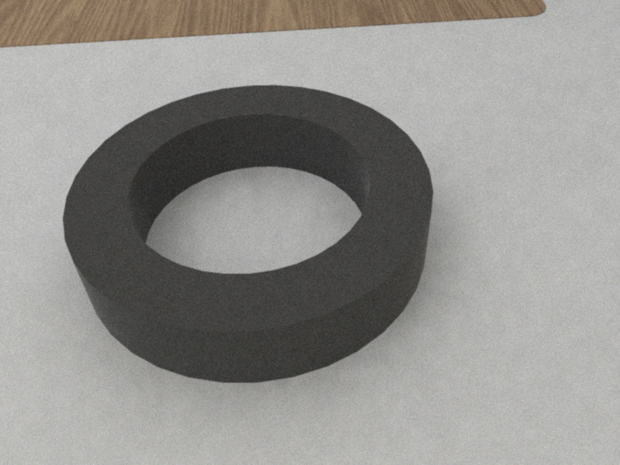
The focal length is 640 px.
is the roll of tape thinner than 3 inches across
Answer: No
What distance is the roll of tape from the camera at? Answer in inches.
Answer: ~6.5 inches
